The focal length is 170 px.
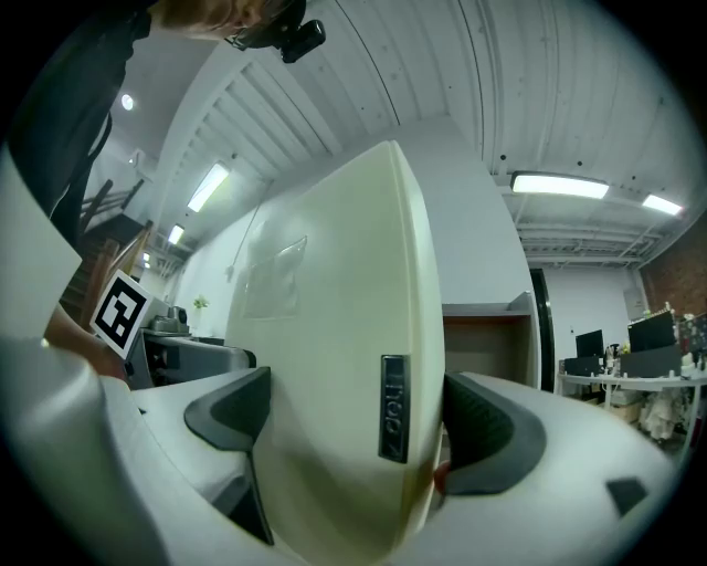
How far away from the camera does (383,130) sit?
1142mm

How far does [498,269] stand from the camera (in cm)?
46.7

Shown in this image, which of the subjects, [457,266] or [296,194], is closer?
[457,266]

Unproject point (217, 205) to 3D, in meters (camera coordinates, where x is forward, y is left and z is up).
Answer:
(2.005, 2.107, 1.202)

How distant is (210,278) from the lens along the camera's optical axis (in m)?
1.56

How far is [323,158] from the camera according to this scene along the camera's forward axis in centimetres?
135.0

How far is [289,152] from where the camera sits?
140.3 cm

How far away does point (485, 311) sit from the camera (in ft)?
1.41

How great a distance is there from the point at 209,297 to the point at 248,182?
1.45 m

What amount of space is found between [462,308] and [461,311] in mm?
12

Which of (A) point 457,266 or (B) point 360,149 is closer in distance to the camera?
(A) point 457,266

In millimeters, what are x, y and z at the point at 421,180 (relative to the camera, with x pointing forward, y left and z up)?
(760, -352, 536)

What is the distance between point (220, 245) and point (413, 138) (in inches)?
92.26

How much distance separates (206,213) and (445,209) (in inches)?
132.89

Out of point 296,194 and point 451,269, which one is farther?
point 296,194

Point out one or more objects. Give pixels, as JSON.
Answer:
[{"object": "slab", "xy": [341, 365]}]

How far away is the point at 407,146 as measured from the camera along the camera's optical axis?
92.8 cm

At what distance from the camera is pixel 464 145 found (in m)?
0.72
